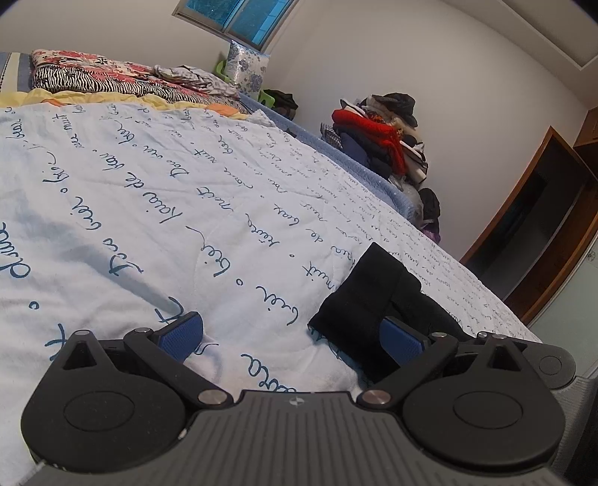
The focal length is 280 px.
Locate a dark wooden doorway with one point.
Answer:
[542, 224]

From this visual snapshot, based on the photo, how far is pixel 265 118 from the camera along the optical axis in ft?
2.619

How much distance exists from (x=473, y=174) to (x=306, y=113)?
1839 millimetres

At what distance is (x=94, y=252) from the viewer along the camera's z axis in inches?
5.21

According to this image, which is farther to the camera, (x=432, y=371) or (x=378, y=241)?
(x=378, y=241)

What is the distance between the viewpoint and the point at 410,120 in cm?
200.1

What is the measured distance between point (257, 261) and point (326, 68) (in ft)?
10.050

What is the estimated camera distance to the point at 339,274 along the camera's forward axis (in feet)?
0.914

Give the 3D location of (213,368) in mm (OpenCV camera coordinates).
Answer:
(-41, 58, 126)

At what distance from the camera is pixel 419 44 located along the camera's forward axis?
2055mm

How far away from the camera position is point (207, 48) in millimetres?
1783

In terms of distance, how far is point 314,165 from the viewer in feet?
2.331

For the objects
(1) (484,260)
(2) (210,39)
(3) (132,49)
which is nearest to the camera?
(3) (132,49)

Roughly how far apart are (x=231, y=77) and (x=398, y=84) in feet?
5.273

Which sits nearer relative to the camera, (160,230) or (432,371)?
(432,371)

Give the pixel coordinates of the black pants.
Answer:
(366, 295)

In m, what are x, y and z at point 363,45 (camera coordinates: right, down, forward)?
(0.719, -2.166, 2.303)

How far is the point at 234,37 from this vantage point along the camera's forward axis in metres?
1.927

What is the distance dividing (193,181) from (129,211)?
103mm
